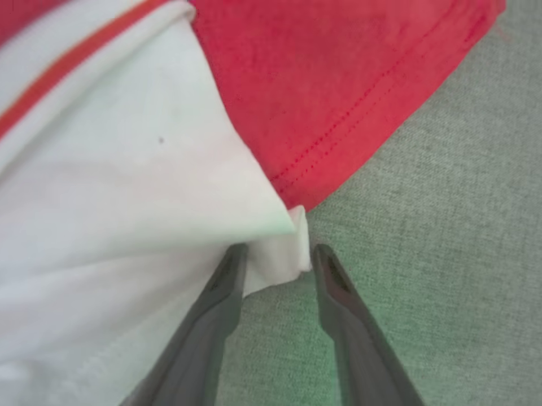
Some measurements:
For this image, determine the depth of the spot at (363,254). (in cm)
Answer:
10.1
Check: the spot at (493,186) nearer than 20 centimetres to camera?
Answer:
yes
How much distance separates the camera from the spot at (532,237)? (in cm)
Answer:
10.3
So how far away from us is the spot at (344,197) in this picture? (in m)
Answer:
0.104
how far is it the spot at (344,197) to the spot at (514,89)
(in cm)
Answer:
8.3
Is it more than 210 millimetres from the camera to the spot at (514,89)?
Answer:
no
